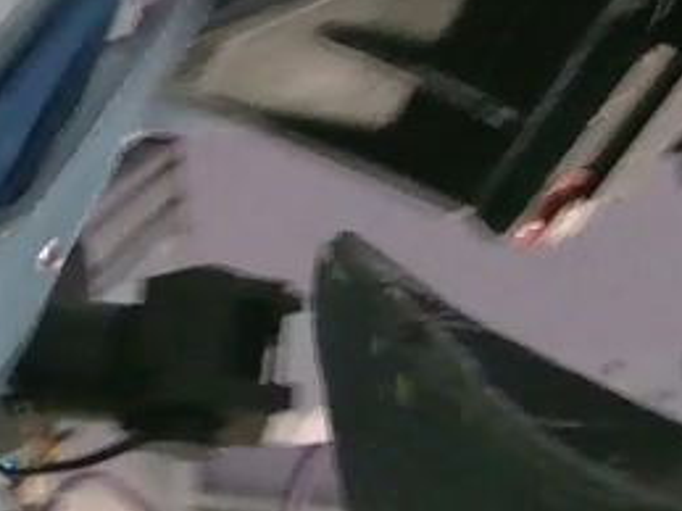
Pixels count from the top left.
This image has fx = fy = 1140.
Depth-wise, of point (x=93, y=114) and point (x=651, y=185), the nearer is point (x=93, y=114).
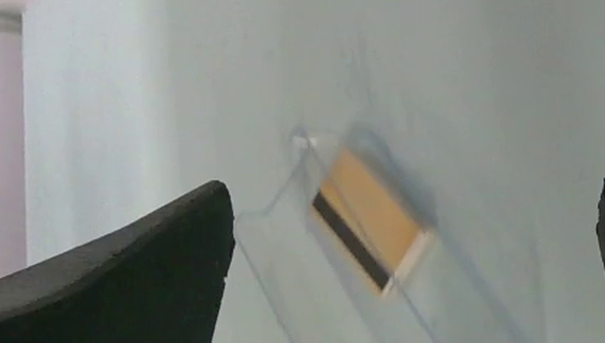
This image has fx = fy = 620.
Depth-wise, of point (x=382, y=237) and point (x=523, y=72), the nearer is point (x=523, y=72).
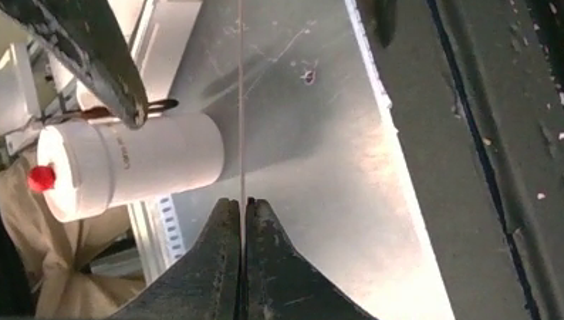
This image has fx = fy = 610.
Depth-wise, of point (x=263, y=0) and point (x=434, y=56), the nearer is point (x=434, y=56).
